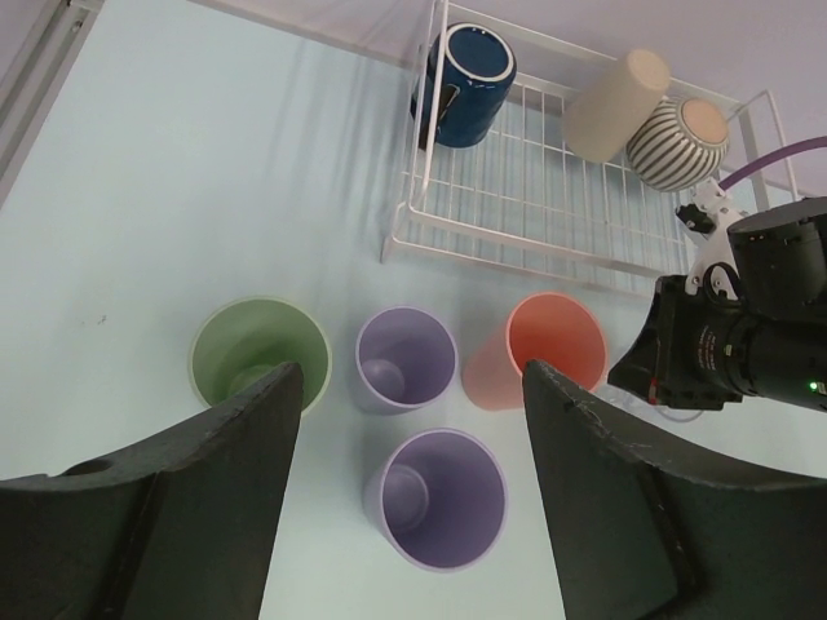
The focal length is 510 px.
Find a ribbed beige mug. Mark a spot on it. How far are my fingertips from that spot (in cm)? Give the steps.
Where the fingertips would meet: pixel (411, 374), depth ~ 14.9 cm
Ribbed beige mug: pixel (610, 110), depth ~ 52.0 cm
Ahead = object depth - fingertip depth = 52.0 - 14.9 = 37.1 cm
Right of the fingertips ~ 20.2 cm
Down from the fingertips ~ -22.9 cm
Straight-line distance = sqrt(ahead**2 + right**2 + down**2) = sqrt(37.1**2 + 20.2**2 + (-22.9)**2) = 48.1 cm
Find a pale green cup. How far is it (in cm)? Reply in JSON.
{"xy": [256, 335], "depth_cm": 38.1}
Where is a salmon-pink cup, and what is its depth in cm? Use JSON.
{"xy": [549, 328], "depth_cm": 43.5}
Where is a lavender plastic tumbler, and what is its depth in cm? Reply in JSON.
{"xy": [434, 497], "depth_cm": 42.5}
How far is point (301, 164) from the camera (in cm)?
52.0
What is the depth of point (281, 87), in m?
0.55
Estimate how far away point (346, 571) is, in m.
0.40
